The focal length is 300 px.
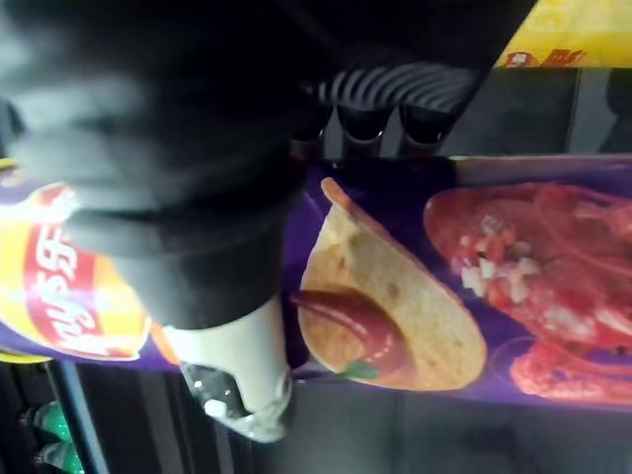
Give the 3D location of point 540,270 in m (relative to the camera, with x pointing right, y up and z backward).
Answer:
(0.056, -0.006, -0.072)

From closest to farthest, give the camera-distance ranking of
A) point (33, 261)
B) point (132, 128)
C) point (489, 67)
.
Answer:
point (132, 128), point (489, 67), point (33, 261)

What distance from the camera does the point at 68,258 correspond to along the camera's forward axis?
8.6 cm

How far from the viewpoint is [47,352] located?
0.328 feet

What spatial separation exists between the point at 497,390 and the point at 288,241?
0.227ft

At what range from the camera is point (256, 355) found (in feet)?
0.229

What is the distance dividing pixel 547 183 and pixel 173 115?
0.285 ft

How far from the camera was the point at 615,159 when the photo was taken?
78 mm

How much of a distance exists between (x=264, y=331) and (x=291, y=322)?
0.054 ft

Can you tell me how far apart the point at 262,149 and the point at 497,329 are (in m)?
0.071

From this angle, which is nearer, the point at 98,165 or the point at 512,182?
the point at 98,165

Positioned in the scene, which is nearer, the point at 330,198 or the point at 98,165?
the point at 98,165

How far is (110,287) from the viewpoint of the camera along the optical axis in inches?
3.34

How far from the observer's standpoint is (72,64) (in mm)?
37

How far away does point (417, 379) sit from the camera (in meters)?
0.083

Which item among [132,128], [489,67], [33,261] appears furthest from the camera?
[33,261]

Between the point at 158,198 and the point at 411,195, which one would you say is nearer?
the point at 158,198

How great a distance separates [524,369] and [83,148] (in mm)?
105

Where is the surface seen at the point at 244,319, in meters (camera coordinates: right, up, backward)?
(-0.014, -0.016, -0.065)

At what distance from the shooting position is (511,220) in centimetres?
7.5

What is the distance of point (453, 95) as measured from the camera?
0.236 feet

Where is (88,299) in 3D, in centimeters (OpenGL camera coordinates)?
(-6.4, -1.6, -8.7)
